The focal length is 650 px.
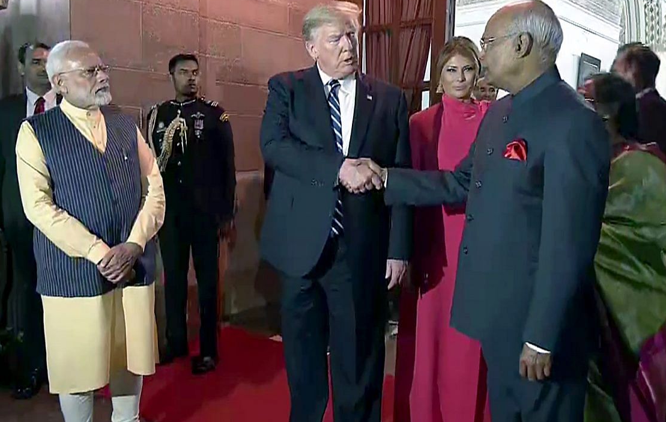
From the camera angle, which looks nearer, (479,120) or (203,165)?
(479,120)

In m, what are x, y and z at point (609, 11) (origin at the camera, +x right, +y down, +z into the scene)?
(1.14, -0.82, 2.66)

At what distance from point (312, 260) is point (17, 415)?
5.49 ft

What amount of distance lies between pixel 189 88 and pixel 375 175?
5.75ft

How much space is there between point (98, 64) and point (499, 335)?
4.57 ft

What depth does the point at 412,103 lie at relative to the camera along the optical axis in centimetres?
383

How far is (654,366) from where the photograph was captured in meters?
2.24

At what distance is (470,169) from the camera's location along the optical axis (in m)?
1.90

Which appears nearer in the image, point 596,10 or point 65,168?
point 65,168

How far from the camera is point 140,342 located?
199 cm

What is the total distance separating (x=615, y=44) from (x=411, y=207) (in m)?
1.27

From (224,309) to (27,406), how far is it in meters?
1.56

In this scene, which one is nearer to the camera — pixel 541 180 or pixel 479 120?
pixel 541 180

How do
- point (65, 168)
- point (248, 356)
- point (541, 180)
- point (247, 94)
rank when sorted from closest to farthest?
1. point (541, 180)
2. point (65, 168)
3. point (248, 356)
4. point (247, 94)

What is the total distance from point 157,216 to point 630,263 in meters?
1.54

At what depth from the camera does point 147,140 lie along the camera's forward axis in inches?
131

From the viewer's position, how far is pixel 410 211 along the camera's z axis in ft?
6.62

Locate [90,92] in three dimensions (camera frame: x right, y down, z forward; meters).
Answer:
(-0.72, -0.35, 1.94)

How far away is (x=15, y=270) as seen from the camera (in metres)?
2.97

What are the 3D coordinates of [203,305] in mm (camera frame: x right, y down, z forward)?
(-659, 481, 3309)

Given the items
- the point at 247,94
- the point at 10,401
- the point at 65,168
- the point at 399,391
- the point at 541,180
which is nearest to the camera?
the point at 541,180

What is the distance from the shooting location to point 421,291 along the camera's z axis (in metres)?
2.18

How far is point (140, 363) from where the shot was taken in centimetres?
200
